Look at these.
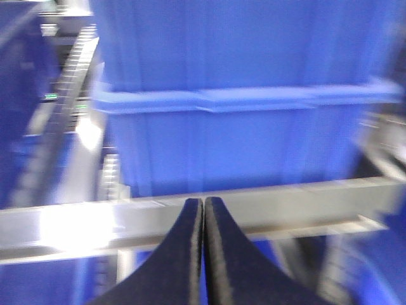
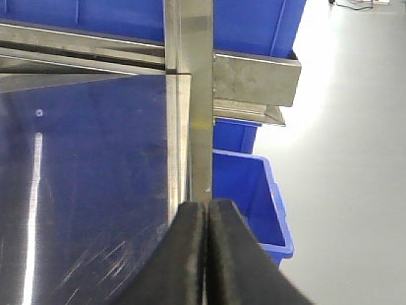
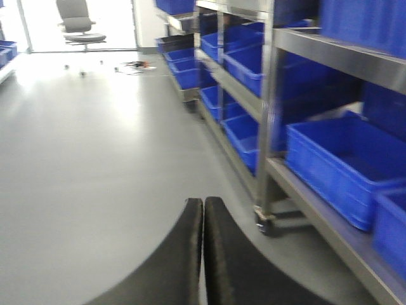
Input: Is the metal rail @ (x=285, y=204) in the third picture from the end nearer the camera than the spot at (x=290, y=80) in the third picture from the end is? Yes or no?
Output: no
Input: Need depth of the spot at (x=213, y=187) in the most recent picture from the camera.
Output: 1727 millimeters
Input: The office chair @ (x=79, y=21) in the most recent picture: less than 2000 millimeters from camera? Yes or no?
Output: no
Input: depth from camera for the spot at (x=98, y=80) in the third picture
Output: 3733 millimeters
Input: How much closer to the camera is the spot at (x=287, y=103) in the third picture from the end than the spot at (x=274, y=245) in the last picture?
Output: 965 millimeters
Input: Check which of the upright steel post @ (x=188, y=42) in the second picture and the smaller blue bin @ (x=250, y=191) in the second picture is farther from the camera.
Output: the smaller blue bin
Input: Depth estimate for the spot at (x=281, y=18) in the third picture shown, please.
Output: 1088 millimeters
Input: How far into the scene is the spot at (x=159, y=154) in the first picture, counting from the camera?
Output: 414 millimeters
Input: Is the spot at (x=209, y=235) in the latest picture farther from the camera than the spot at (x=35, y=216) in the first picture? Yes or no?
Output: no
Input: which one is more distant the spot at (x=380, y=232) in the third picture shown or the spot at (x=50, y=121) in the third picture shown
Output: the spot at (x=50, y=121) in the third picture shown
